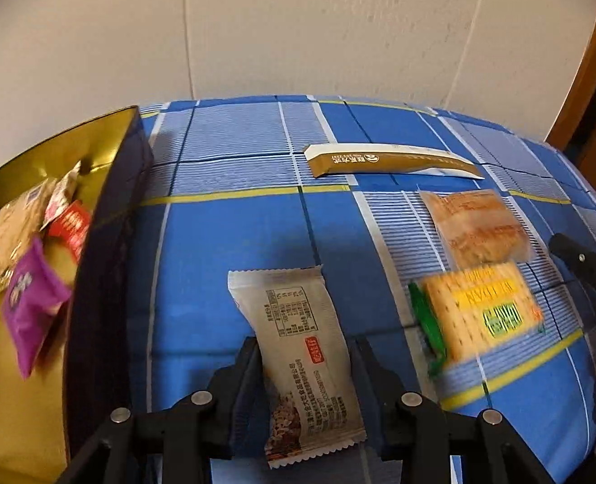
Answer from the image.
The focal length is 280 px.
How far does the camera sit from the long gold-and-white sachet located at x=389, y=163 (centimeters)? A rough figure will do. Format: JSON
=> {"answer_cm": 21}
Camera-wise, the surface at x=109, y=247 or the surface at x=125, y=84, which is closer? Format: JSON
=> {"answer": "surface at x=109, y=247"}
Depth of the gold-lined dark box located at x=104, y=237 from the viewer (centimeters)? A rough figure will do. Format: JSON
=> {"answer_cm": 11}
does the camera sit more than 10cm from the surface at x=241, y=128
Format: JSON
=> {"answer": true}
